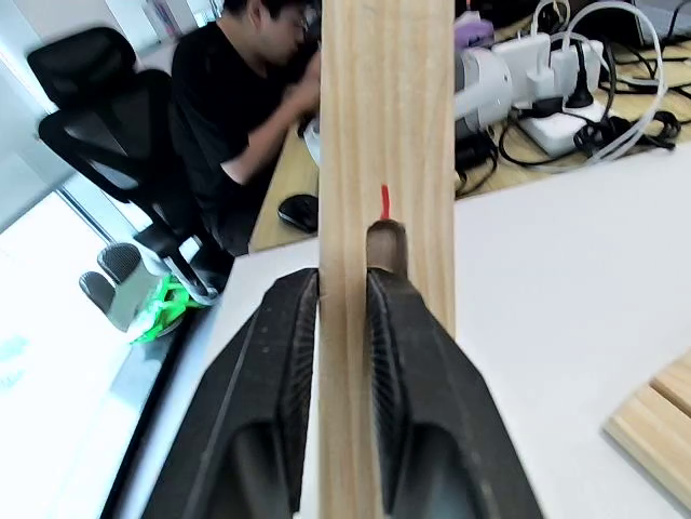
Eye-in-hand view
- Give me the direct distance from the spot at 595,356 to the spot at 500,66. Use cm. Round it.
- Best guess: 39 cm.
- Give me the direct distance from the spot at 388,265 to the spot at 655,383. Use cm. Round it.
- Best guess: 24 cm.
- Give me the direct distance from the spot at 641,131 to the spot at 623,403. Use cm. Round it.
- Best guess: 34 cm.
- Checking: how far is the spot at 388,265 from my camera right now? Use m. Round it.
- About 0.10 m.
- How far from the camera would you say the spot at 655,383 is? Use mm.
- Approximately 217 mm.
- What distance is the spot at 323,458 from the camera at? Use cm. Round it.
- The depth is 10 cm.
